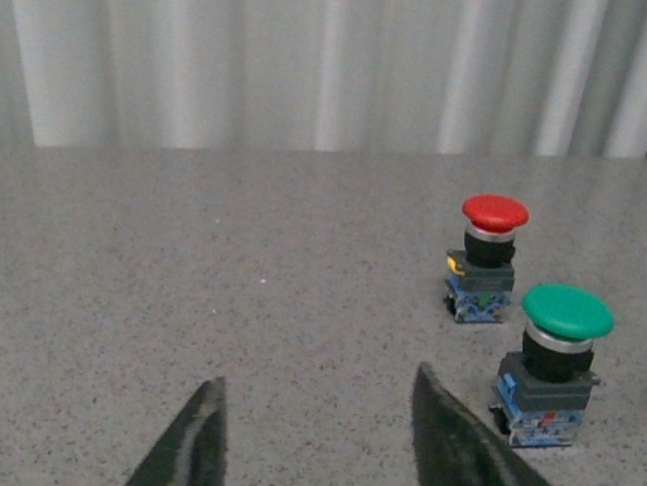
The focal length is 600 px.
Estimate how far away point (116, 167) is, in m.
0.634
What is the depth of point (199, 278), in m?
0.430
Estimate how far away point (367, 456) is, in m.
0.285
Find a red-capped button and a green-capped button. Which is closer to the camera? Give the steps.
Red-capped button: pixel (491, 212), depth ≈ 35.2 cm
Green-capped button: pixel (562, 309), depth ≈ 26.3 cm
Depths: 26.3 < 35.2
Answer: green-capped button
